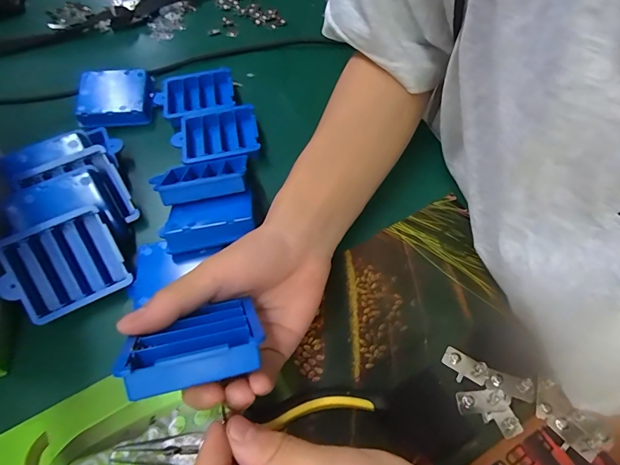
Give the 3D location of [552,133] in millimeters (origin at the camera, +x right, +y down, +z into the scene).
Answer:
(107, -44, 169)

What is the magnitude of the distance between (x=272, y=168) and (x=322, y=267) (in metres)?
0.148

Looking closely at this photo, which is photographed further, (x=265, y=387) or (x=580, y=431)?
(x=580, y=431)

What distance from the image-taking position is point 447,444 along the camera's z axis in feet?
0.767

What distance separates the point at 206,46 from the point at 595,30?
43.8 cm

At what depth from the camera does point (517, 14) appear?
173 millimetres

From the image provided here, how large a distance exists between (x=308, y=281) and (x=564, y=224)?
152 mm

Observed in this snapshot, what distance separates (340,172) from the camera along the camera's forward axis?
0.962ft

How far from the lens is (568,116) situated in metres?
0.160

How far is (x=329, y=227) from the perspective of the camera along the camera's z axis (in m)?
0.278

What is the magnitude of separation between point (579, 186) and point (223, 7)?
19.90 inches

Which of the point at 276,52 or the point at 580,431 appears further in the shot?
the point at 276,52

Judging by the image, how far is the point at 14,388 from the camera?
28.0 cm

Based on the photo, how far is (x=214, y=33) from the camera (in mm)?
492

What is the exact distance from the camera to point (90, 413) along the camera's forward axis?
0.261 metres

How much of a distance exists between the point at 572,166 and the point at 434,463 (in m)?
0.181

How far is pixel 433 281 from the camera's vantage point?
11.46 inches

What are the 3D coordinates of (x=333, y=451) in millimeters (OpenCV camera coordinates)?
(11, 99, 179)

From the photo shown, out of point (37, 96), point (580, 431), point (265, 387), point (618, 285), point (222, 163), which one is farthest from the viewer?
point (37, 96)

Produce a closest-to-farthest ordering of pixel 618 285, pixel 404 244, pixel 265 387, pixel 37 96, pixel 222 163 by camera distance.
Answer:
pixel 618 285
pixel 265 387
pixel 404 244
pixel 222 163
pixel 37 96

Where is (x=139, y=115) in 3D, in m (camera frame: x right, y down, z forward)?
(-0.170, -0.117, 0.404)

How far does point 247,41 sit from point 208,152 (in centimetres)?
19.7

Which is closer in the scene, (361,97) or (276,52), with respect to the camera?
(361,97)
